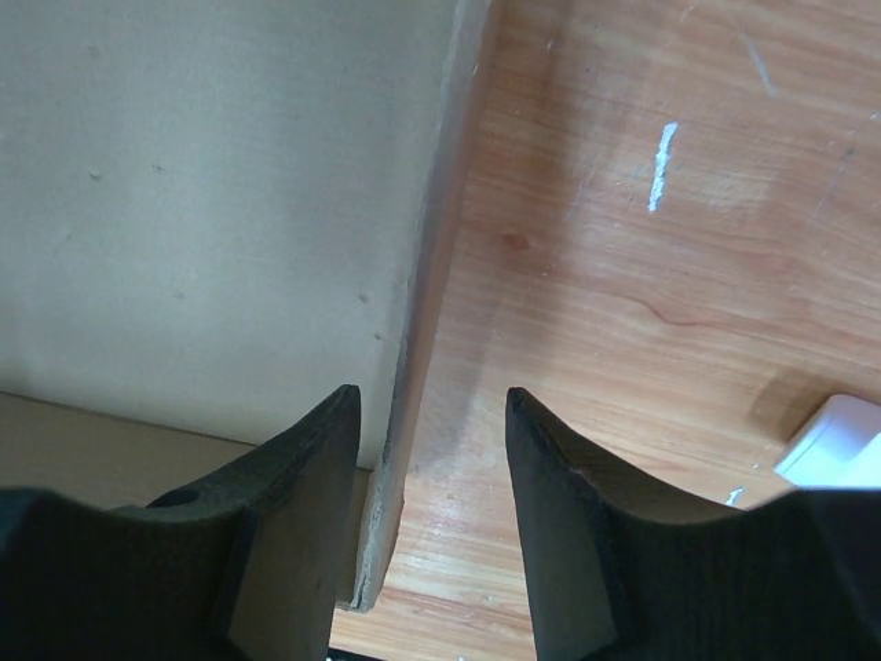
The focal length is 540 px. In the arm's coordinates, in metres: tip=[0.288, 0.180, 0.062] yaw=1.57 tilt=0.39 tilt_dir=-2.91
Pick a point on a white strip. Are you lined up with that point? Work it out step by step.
White strip: pixel (662, 157)
Going straight down, the gripper lands at: (429, 325)
Error right in the image ≈ 0.069 m
Error up in the image ≈ 0.058 m
Image right, in the arm's axes = (cos(yaw), sin(yaw)) = (cos(1.57), sin(1.57)) = (0.001, 1.000)
Image up, in the arm's axes = (-sin(yaw), cos(yaw)) = (-1.000, 0.001)
Move = error right * image right + error up * image up = 0.069 * (0.001, 1.000) + 0.058 * (-1.000, 0.001) = (-0.058, 0.069) m
Target = tip + move = (0.288, 0.180) + (-0.058, 0.069) = (0.230, 0.249) m
Length of the move = sqrt((-0.058)^2 + 0.069^2) = 0.090 m
Lined up (within 0.02 m)? 0.090 >= 0.02, so no
